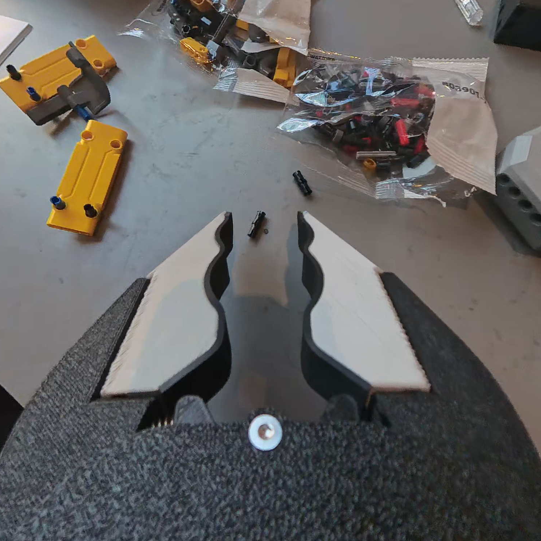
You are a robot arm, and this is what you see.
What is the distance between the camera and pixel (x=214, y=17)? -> 19.5 cm
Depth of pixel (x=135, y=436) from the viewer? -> 5.4 cm
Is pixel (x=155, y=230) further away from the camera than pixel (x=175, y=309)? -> yes
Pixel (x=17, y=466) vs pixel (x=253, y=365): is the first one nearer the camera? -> yes
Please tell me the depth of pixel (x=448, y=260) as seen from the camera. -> 15.9 cm
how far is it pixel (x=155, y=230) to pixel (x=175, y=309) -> 10.5 cm
